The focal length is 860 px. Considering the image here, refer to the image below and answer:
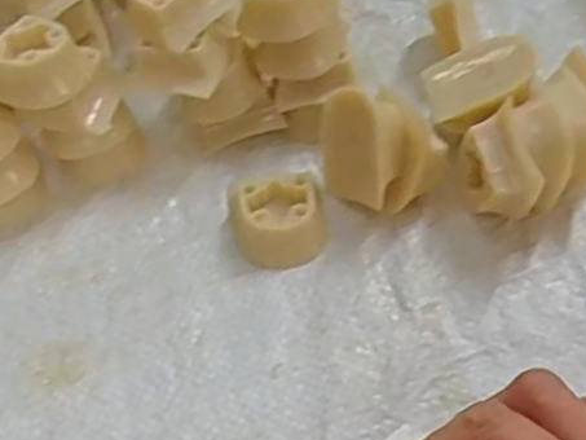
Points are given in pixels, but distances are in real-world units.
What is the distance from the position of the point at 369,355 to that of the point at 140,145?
0.472 ft

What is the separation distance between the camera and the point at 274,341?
0.332 meters

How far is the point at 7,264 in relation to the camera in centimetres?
35.6

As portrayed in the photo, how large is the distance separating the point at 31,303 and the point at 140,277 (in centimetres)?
4.4

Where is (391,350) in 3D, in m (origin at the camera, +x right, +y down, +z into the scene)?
(0.037, 0.049, 0.326)

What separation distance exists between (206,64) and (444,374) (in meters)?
0.156

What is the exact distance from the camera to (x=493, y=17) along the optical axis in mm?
433

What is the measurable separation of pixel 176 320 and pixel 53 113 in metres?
0.097

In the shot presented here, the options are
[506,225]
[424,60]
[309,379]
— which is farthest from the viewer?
[424,60]

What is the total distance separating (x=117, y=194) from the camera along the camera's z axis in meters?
0.375

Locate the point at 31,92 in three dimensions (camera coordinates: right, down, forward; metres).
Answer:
(-0.103, -0.050, 0.340)

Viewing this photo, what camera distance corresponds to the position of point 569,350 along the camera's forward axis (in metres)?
0.325

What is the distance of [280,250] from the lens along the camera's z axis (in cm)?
34.7

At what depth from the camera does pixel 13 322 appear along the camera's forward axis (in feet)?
1.119

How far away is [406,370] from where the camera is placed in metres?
0.322

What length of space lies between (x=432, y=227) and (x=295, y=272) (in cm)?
6.0

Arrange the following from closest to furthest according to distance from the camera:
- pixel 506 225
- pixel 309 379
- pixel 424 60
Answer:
pixel 309 379
pixel 506 225
pixel 424 60

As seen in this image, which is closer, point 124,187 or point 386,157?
point 386,157

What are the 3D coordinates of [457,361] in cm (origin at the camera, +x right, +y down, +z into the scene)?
(6.2, 5.3, 32.4)

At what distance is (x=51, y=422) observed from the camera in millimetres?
316

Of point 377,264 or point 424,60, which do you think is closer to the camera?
point 377,264

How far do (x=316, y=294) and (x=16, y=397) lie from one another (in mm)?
121

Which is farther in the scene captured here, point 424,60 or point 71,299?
point 424,60
